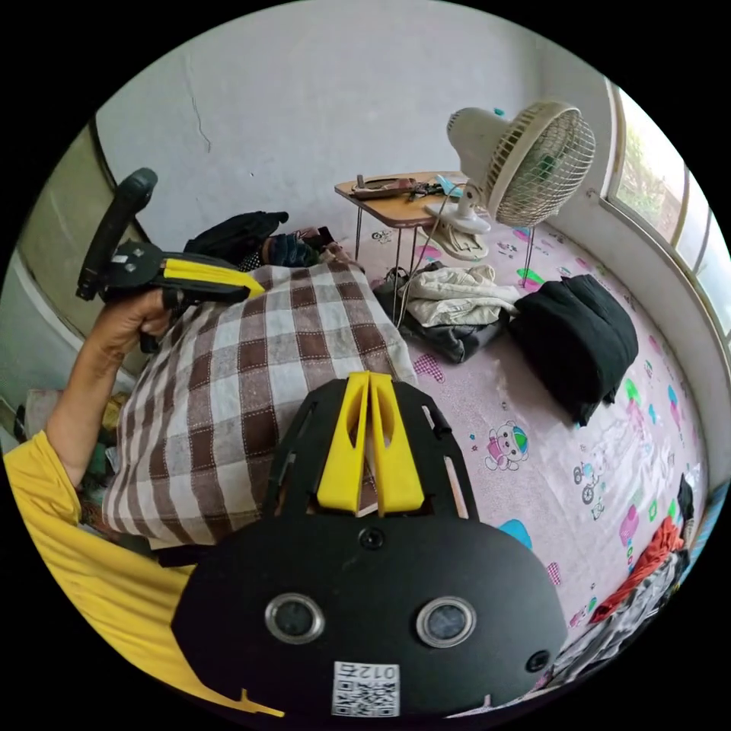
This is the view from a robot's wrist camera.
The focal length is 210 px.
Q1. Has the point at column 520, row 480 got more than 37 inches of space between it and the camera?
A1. no

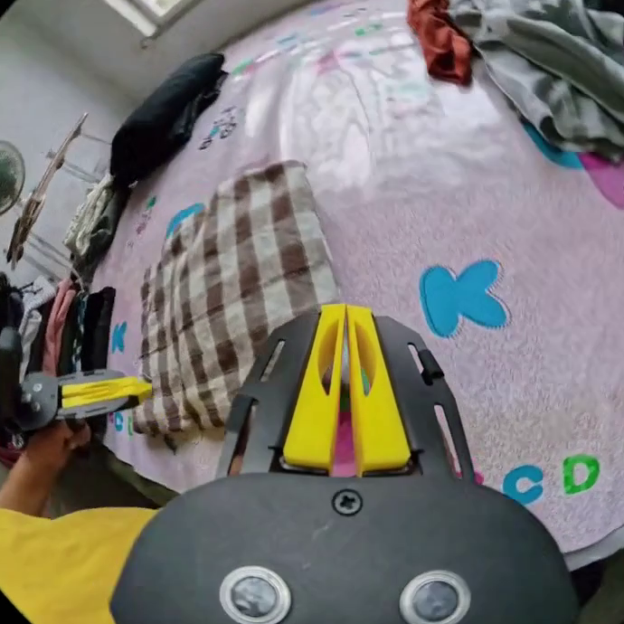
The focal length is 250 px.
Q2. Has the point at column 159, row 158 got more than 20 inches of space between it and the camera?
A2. yes

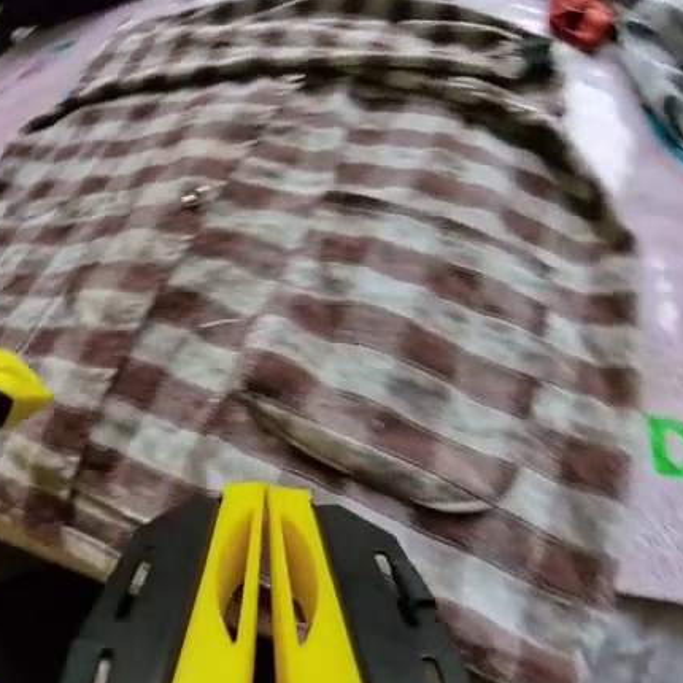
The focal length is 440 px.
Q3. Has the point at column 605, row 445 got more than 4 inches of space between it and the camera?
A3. yes

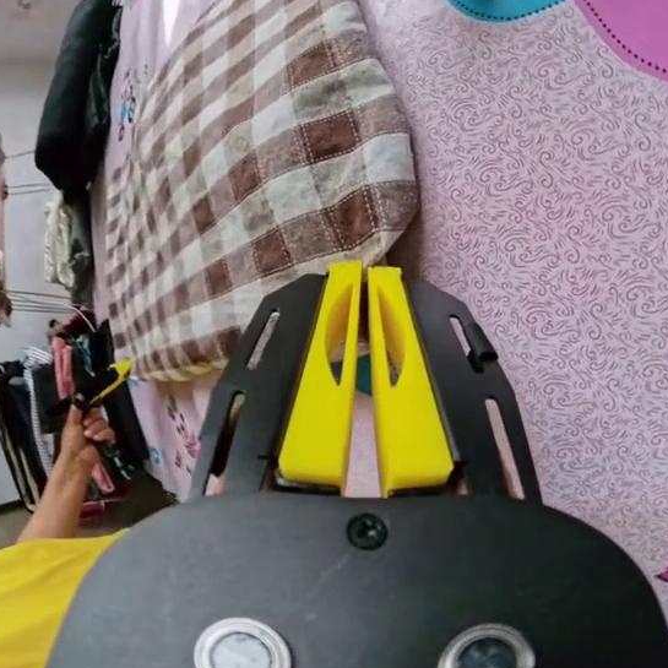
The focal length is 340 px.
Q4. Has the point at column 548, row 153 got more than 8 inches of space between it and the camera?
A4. no

